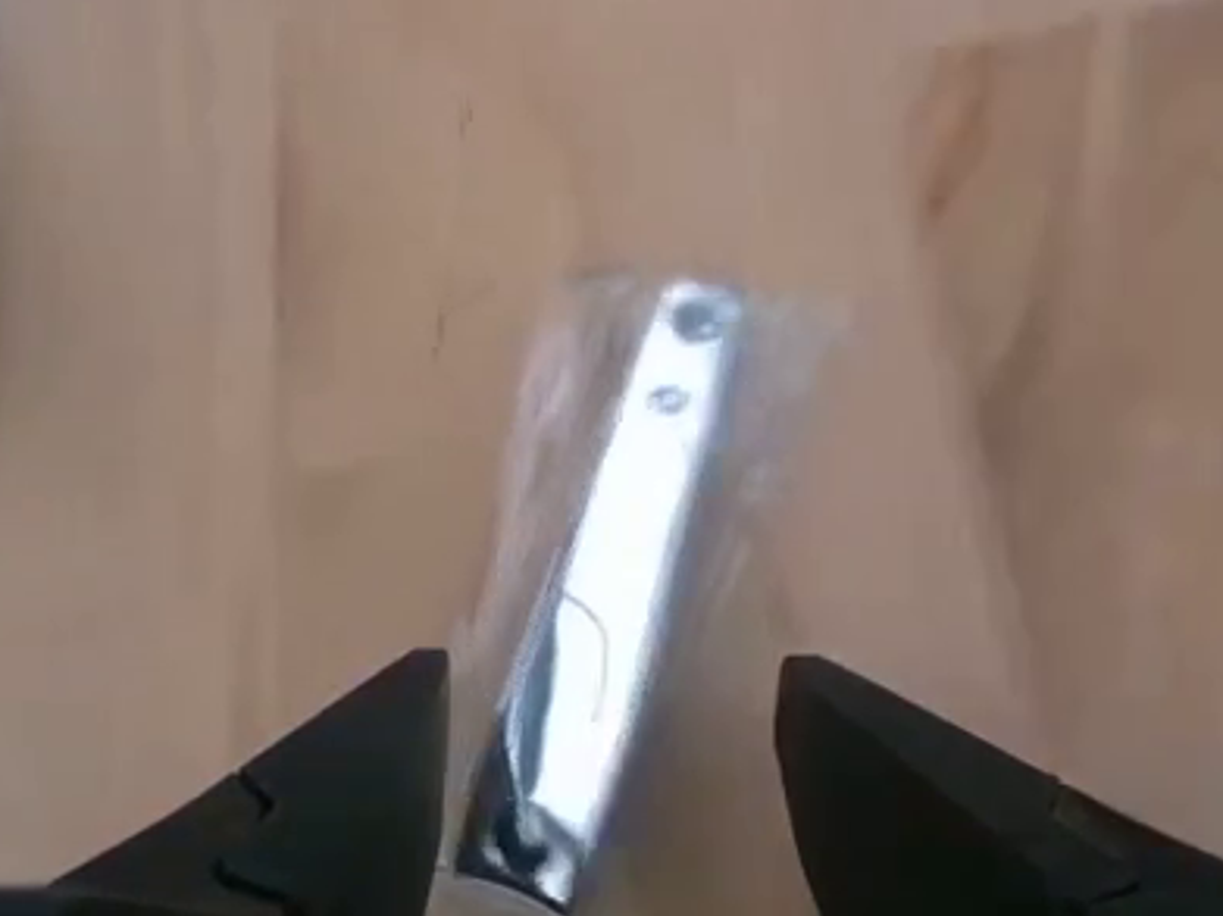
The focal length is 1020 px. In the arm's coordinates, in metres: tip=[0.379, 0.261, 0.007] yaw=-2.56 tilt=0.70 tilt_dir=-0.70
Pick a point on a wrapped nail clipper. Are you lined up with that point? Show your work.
Wrapped nail clipper: at (611, 589)
Spot straight below the gripper: (652, 702)
Gap right in the picture: about -0.004 m
Gap up in the picture: about 0.014 m
Picture right, in the arm's axes = (cos(yaw), sin(yaw)) = (cos(-2.56), sin(-2.56)) = (-0.836, -0.549)
Picture up, in the arm's axes = (-sin(yaw), cos(yaw)) = (0.549, -0.836)
Move = gap right * picture right + gap up * picture up = -0.004 * (-0.836, -0.549) + 0.014 * (0.549, -0.836) = (0.011, -0.010) m
New position = tip + move = (0.379, 0.261) + (0.011, -0.010) = (0.390, 0.251) m
Distance to move = sqrt(0.011^2 + (-0.010)^2) = 0.015 m
Lined up (within 0.02 m)? 0.015 < 0.02, so yes
